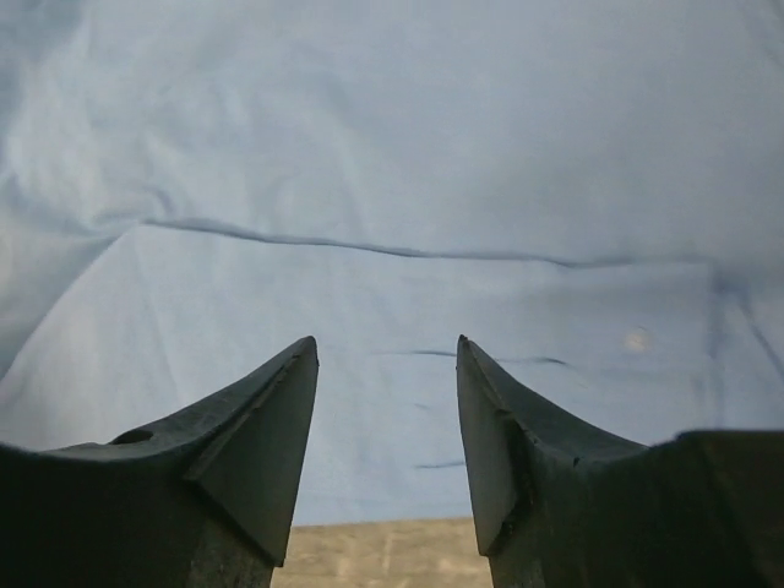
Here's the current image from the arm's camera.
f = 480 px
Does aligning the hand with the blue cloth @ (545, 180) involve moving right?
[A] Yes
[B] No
A
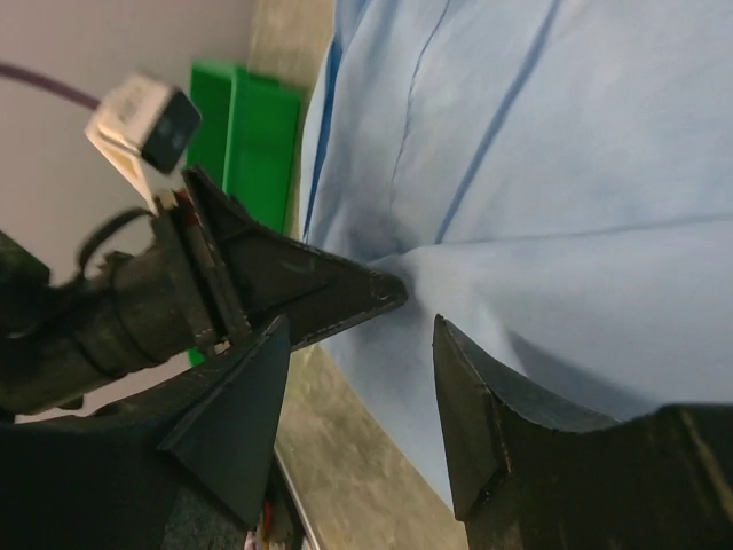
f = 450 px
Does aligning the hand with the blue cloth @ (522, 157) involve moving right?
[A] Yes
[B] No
A
